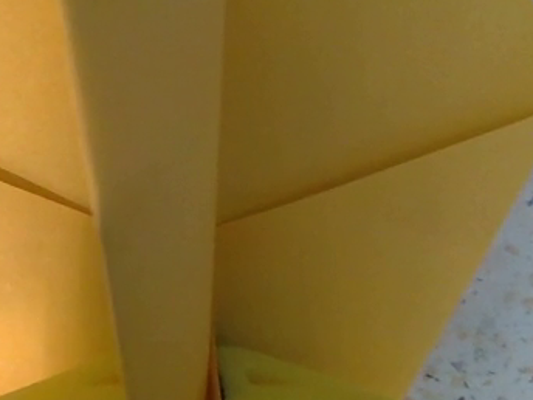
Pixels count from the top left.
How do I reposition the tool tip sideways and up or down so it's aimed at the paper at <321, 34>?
Right by 0.018 m / up by 0.050 m.
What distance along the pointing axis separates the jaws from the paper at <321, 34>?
0.011 m.
